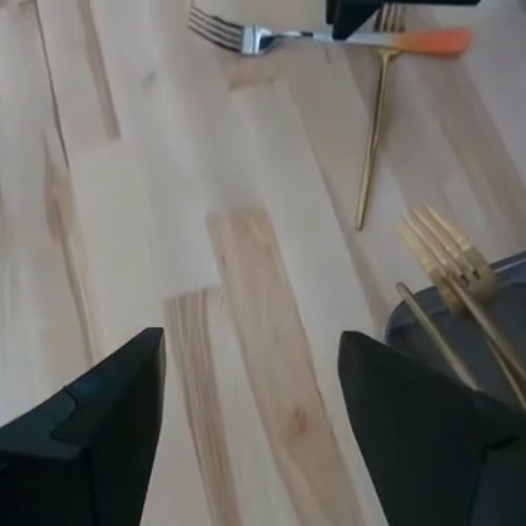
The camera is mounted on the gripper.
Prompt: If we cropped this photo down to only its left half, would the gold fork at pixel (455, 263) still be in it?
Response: no

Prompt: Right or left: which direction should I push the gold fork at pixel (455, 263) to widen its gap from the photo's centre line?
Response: right

